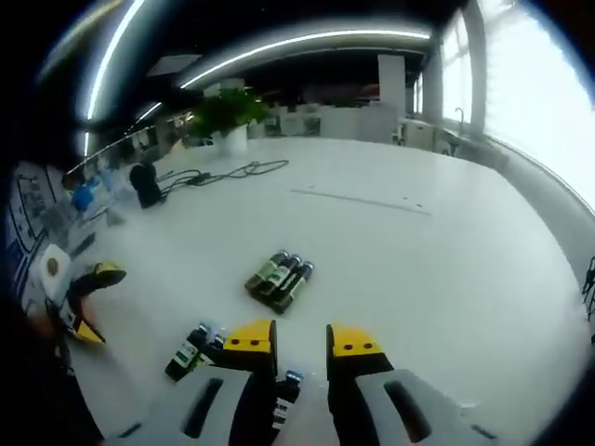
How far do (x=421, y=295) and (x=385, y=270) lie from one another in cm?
5.5

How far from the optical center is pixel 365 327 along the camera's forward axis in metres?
0.17

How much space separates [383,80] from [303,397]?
187.25 inches

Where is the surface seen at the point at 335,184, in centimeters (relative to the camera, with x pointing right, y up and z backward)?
(6.2, 10.1, -43.7)

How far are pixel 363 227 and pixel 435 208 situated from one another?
172 mm

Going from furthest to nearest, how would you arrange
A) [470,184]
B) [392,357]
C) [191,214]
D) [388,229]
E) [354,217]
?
[470,184] > [191,214] > [354,217] > [388,229] > [392,357]

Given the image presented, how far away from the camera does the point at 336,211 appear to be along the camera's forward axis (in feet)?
1.12

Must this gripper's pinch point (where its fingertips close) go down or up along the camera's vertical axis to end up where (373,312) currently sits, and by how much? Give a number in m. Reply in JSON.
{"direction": "down", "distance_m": 0.030}

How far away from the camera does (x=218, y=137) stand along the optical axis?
0.71 meters

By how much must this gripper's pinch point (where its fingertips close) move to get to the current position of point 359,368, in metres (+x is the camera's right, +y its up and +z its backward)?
(0.009, -0.001, 0.065)

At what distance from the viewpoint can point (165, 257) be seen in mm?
267

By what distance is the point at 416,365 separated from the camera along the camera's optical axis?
0.12m

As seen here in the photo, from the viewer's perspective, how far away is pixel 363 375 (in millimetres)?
57

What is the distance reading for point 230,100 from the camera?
1.962 feet

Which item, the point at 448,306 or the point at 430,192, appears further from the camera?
the point at 430,192

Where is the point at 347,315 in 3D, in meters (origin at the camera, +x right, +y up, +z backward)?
(0.039, -0.086, -0.181)

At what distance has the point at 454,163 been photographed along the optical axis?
0.59 m

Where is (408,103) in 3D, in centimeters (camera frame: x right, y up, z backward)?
(216.2, 269.5, -319.2)

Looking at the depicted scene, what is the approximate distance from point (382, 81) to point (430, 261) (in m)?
4.55

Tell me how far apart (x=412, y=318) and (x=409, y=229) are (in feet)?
0.52

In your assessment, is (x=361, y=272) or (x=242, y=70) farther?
(x=242, y=70)

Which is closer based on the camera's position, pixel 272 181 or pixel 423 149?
pixel 272 181

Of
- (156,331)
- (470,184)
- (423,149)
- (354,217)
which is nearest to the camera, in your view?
(156,331)

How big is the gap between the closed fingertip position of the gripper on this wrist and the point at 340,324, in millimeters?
63

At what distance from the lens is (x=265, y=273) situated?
212 mm

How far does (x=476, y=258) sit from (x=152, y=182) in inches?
30.48

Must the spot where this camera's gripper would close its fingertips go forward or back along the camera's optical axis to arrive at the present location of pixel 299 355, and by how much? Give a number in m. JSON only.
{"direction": "forward", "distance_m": 0.023}
